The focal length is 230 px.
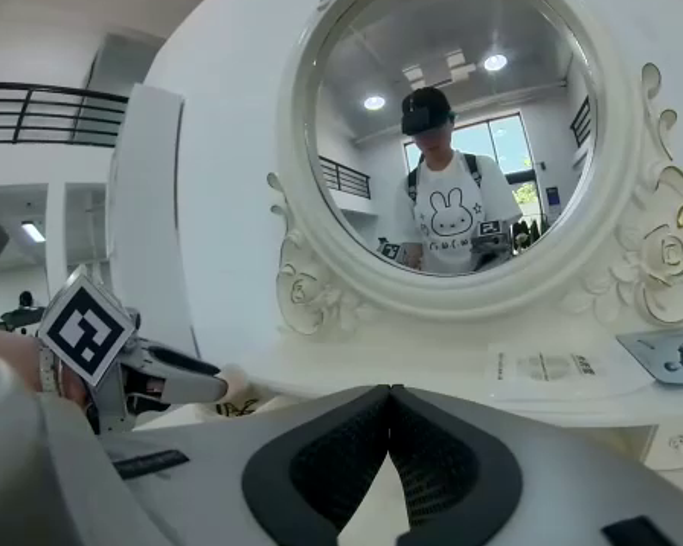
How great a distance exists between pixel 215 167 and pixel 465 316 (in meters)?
0.741

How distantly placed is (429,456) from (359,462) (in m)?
0.027

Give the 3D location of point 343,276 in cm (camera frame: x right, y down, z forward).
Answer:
(0.3, 0.6, 33.9)

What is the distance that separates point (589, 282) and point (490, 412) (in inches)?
8.91

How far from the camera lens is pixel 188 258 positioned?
84.2 centimetres

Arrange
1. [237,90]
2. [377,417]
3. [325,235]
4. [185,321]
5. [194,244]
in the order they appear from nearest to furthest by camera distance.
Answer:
[377,417] → [325,235] → [237,90] → [194,244] → [185,321]

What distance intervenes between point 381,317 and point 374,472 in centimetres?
24.4

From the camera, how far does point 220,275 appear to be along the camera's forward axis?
66.5 cm

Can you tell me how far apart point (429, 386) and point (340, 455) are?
0.170 m

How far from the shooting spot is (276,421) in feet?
0.242

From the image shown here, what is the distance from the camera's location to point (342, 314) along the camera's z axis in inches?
14.42

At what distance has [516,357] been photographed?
0.629 ft

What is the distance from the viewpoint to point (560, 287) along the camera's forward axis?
0.174 metres

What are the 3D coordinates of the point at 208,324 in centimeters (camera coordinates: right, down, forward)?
(-48.5, 18.1, 79.7)

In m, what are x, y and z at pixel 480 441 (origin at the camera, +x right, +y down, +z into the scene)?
(0.039, 0.051, 0.051)

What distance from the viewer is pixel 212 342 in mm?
804

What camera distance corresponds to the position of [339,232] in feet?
1.164

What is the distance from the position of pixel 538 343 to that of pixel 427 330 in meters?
0.139

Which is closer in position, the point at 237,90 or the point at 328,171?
the point at 328,171

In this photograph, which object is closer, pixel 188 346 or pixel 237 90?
pixel 237 90

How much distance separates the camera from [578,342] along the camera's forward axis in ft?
0.534

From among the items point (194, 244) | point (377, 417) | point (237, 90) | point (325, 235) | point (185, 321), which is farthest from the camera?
point (185, 321)

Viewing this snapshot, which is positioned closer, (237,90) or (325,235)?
(325,235)
